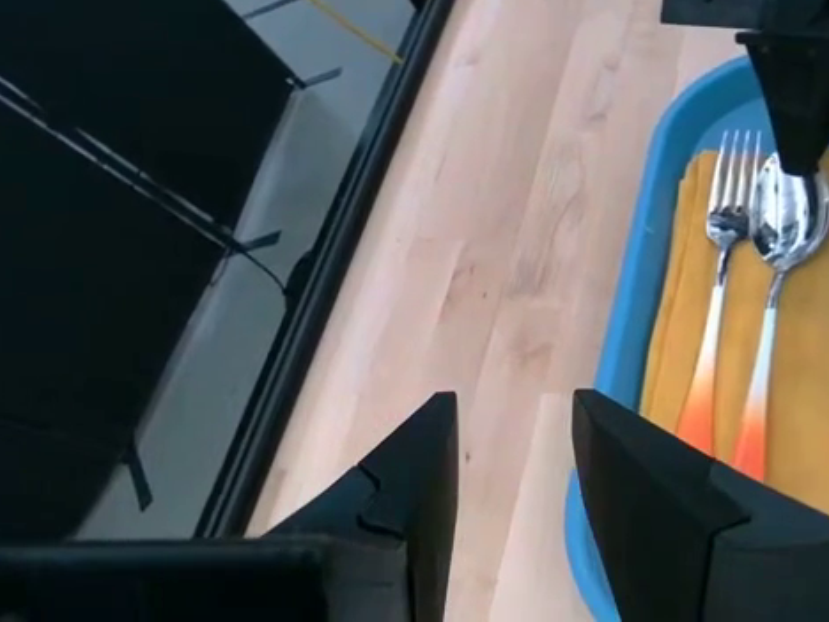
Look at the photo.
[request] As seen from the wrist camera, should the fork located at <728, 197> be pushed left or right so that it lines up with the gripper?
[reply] Left.
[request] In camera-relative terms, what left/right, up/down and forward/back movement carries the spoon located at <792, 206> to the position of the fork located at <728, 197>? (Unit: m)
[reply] 0.019 m to the left, 0.010 m up, 0.030 m forward.
